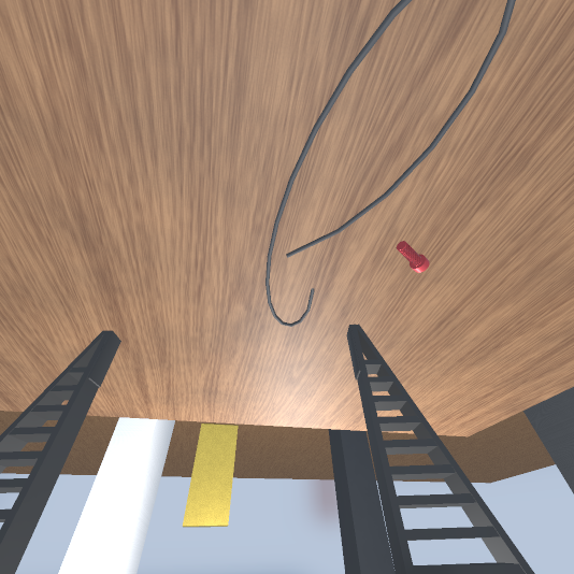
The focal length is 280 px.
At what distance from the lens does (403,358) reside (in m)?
0.32

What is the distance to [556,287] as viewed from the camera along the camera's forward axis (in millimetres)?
235

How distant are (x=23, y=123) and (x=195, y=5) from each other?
0.346 feet

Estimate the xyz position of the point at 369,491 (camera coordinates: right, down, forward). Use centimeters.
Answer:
(55.3, 137.2, 186.7)

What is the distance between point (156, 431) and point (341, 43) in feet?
4.08

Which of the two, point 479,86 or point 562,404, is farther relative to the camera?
point 562,404

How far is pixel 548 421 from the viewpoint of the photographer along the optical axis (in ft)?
5.58

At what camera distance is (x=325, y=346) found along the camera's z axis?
29.4cm

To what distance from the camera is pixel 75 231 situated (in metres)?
0.19

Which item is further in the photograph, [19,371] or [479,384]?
[479,384]

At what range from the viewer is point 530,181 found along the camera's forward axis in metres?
0.17

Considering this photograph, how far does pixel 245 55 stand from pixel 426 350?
305 millimetres

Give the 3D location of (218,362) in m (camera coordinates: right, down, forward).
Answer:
(-0.076, 0.085, 0.313)

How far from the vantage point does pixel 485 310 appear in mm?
256

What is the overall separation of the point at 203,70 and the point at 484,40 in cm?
12.6

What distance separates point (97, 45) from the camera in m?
0.12

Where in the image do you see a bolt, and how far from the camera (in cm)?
(414, 259), 19.7 cm

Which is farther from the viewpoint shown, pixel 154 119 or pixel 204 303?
pixel 204 303
